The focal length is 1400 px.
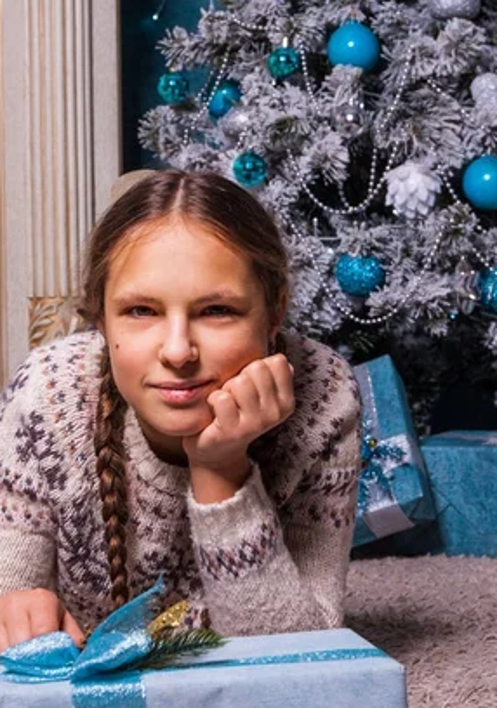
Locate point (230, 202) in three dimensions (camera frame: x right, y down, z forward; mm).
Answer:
(-15, -124, 1140)

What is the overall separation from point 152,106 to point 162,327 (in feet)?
6.08

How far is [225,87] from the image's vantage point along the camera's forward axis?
2492 millimetres

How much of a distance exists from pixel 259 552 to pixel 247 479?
0.06 metres

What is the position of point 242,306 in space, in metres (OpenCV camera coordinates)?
(0.00, -0.04, 1.08)

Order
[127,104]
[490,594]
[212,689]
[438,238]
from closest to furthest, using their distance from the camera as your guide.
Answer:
[212,689]
[490,594]
[438,238]
[127,104]

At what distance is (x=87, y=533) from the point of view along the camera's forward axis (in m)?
1.20

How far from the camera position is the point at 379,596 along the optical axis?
1.83 metres

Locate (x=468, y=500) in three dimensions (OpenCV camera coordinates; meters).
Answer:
(0.34, 0.23, 2.15)

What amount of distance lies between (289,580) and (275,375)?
0.18 metres

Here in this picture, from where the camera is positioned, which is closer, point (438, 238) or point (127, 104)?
point (438, 238)

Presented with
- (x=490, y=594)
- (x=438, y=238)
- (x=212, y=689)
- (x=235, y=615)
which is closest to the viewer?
(x=212, y=689)

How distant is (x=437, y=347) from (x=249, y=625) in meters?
1.32

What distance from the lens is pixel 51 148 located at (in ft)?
8.29

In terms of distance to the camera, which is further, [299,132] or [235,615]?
[299,132]

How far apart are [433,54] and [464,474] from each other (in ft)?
2.18

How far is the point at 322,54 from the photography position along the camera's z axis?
2.33 m

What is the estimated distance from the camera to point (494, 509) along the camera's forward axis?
2.14 m

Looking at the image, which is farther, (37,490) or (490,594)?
(490,594)

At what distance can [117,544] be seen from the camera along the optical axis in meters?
1.17

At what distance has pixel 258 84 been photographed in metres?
2.28

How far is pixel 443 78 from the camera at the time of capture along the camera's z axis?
2.22 meters

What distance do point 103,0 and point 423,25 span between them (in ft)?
2.11
